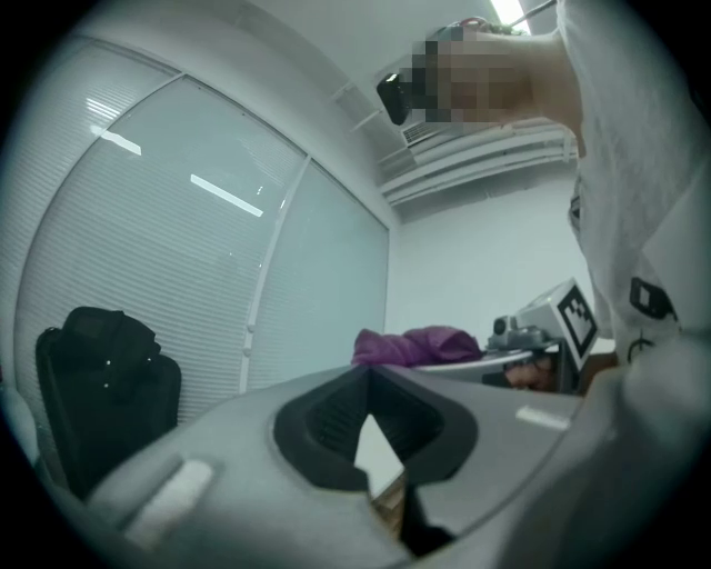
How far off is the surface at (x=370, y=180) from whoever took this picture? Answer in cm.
164
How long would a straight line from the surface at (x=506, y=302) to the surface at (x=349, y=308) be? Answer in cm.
127
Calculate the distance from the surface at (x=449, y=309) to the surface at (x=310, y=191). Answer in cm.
146
